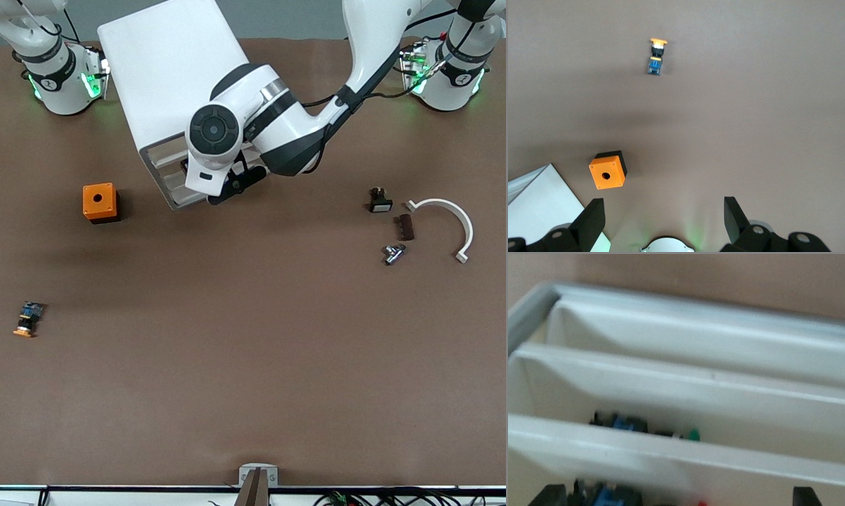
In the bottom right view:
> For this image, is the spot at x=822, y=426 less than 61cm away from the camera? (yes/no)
yes
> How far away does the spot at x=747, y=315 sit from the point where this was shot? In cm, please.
29.4
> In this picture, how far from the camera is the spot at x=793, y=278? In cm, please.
28.2
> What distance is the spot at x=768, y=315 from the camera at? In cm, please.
29.3
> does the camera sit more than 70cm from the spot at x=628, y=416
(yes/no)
no
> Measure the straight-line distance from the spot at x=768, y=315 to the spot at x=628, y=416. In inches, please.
5.2
